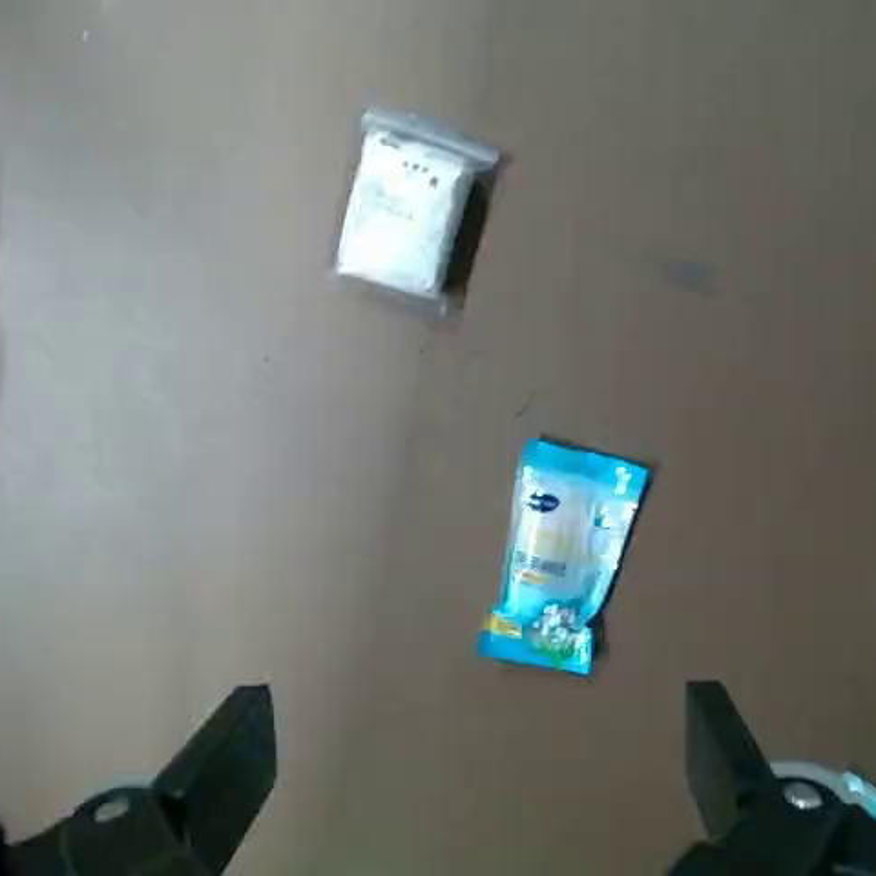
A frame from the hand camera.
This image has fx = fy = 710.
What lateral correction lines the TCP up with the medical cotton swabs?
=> right 0.036 metres
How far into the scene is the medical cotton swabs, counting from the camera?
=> 0.535 metres
